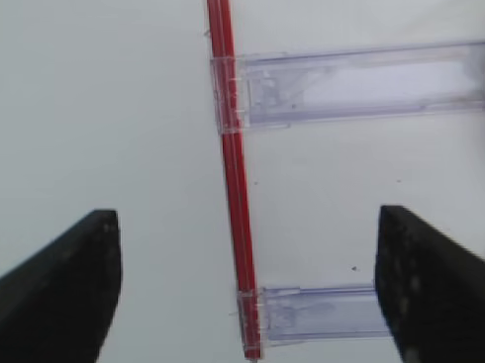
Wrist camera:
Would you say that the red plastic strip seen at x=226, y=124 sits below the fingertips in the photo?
no
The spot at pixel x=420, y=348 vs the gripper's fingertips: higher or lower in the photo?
lower
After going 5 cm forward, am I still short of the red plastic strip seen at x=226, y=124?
yes
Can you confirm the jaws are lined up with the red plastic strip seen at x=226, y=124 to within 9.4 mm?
no
